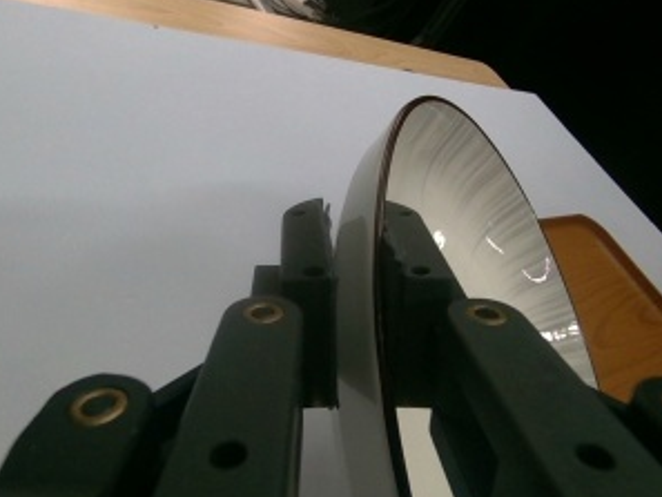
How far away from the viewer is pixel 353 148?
1.281ft

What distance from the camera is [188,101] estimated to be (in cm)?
32.6

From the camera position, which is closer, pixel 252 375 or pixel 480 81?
pixel 252 375

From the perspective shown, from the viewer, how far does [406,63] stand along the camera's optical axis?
0.623 metres

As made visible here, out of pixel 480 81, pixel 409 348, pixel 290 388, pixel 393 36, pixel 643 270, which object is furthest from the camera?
pixel 393 36

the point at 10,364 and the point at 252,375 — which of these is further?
the point at 10,364

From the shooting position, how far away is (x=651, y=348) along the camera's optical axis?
43.1 cm

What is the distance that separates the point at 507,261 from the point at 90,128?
0.760 ft

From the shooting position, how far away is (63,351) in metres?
0.192

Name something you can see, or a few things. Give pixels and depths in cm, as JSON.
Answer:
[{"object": "plate", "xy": [475, 223], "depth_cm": 19.9}, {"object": "tray", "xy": [625, 310], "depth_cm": 44.9}]

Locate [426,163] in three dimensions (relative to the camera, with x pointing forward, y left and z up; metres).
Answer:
(0.183, -0.036, 0.032)

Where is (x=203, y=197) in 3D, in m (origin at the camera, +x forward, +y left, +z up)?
(0.278, 0.074, 0.030)

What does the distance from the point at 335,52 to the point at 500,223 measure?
15.75 inches

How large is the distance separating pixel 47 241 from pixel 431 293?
198mm

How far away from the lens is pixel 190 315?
228 mm

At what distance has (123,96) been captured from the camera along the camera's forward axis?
29.8 cm

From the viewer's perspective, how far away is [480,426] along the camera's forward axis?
67mm

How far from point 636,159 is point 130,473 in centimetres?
137.2
